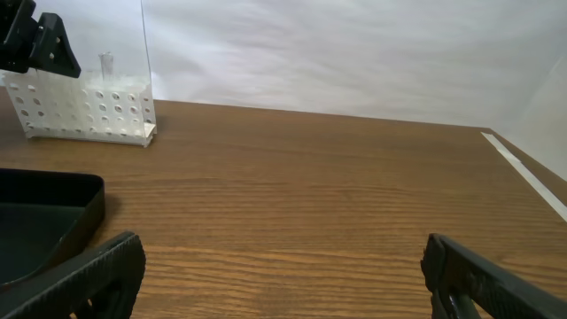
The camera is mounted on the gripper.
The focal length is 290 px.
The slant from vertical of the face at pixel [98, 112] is 1 deg.
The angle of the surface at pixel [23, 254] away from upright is 89 deg.
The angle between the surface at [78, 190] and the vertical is 3 deg.
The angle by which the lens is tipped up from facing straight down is 57 deg.
